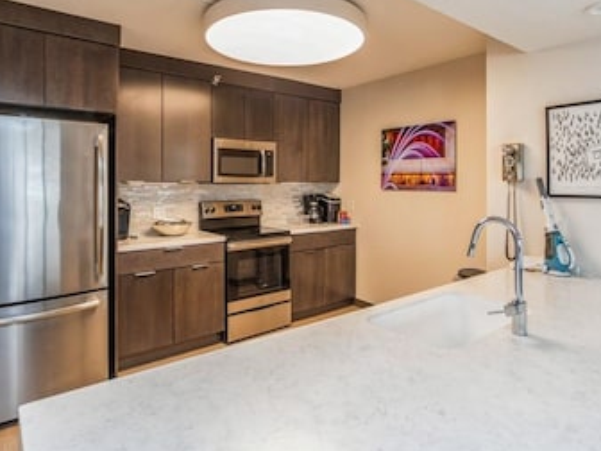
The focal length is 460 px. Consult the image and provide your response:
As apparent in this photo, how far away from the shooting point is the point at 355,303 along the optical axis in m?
4.78

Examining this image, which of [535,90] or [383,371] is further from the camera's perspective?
[535,90]

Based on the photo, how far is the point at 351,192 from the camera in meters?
4.67

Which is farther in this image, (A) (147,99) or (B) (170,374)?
(A) (147,99)

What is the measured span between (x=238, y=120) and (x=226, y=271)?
1283mm

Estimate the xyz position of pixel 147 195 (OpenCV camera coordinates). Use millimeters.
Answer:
(-1256, -275, 3744)

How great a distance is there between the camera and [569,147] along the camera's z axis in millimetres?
2506

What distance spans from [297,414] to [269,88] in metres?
3.43

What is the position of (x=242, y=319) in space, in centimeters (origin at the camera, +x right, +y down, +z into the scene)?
(-47, 71, 381)

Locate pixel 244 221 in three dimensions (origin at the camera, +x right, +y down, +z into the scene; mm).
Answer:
(-524, -82, 4272)

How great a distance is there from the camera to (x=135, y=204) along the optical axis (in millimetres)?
3686

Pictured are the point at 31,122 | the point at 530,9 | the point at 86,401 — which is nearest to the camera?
the point at 86,401

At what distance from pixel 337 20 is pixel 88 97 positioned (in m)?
1.60

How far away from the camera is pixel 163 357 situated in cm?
355

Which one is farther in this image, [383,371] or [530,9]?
[530,9]

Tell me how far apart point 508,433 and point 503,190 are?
2.12 metres

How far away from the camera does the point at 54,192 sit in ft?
8.56

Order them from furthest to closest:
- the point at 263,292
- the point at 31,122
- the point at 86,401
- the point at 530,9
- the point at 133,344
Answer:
the point at 263,292
the point at 133,344
the point at 31,122
the point at 530,9
the point at 86,401

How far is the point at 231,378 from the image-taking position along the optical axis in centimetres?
127

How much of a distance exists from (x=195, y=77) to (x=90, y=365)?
2179mm

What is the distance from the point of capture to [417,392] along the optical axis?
1197 mm

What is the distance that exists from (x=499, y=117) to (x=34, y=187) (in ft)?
9.19

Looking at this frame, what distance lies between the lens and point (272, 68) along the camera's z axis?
3873mm
